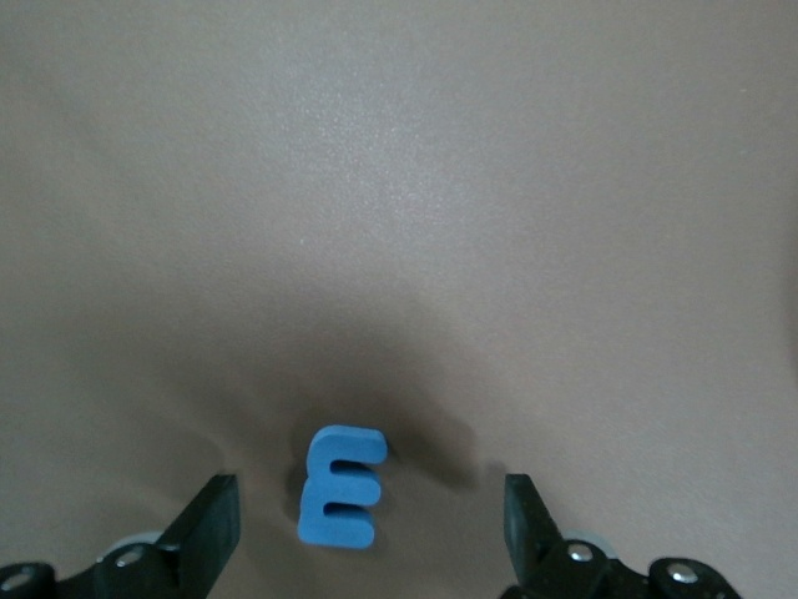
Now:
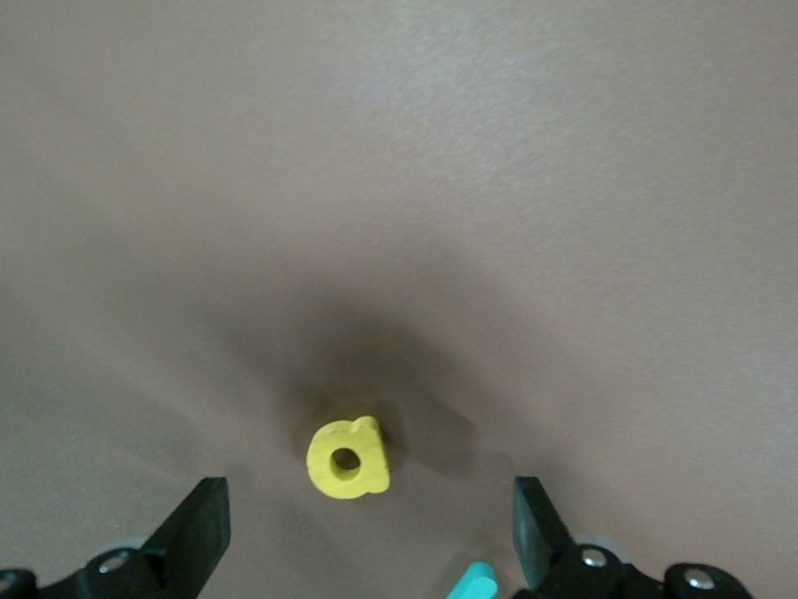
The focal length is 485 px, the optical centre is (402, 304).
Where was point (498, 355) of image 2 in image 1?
[98, 500]
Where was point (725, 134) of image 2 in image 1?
[318, 305]
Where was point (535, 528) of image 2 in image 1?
on the gripper
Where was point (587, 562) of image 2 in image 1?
on the gripper
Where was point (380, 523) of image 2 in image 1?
out of view
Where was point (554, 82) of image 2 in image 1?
[155, 246]
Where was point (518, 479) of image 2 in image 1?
on the gripper
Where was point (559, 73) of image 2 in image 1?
[160, 238]
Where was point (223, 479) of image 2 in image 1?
on the gripper
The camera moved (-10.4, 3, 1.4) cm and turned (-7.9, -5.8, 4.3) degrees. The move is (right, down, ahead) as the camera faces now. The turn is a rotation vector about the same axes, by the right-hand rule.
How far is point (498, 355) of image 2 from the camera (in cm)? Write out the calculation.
In image 1: (98, 500)
Lens distortion: small
Corrected for the turn = (98, 500) rotated by (7.9, 5.8, -4.3) degrees = (186, 436)
Disparity in x = 186 - 498 = -312 px
Pixels from centre = 186 - 402 = -216 px
Depth = (focal length * move right - pixels from centre * move ahead) / disparity = (485 * (-10.4) - (-216) * 1.4) / (-312) = (-5044 - (-302.4)) / (-312) = -4741.6 / (-312) = 15.2 cm
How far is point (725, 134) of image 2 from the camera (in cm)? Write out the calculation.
In image 1: (318, 305)
Lens distortion: small
Corrected for the turn = (318, 305) rotated by (7.9, 5.8, -4.3) degrees = (365, 243)
Disparity in x = 365 - 725 = -360 px
Pixels from centre = 365 - 402 = -37 px
Depth = (focal length * move right - pixels from centre * move ahead) / disparity = (485 * (-10.4) - (-37) * 1.4) / (-360) = (-5044 - (-51.8)) / (-360) = -4992.2 / (-360) = 13.9 cm
